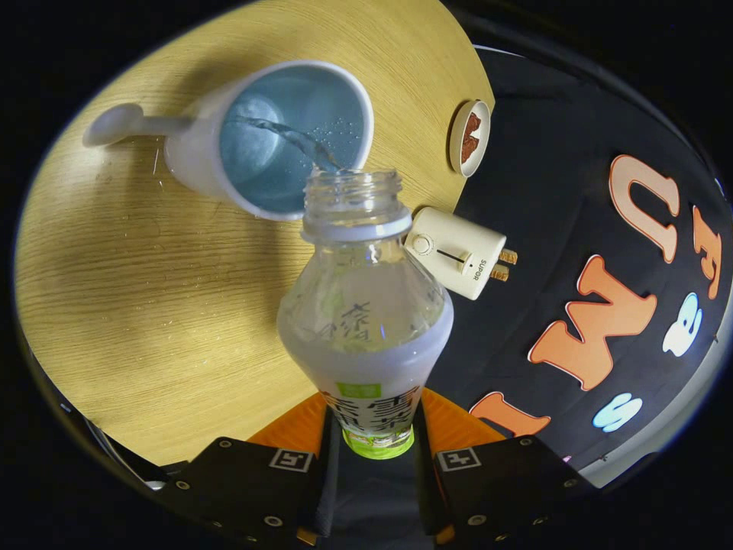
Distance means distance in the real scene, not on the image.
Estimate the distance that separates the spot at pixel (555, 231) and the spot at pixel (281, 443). About 26.4 in.
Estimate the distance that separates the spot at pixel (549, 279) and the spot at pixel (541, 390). About 14.1 in.
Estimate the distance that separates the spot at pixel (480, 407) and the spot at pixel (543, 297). About 16.3 in.
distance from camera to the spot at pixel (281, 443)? About 3.0 in.
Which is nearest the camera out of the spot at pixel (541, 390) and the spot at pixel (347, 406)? The spot at pixel (347, 406).
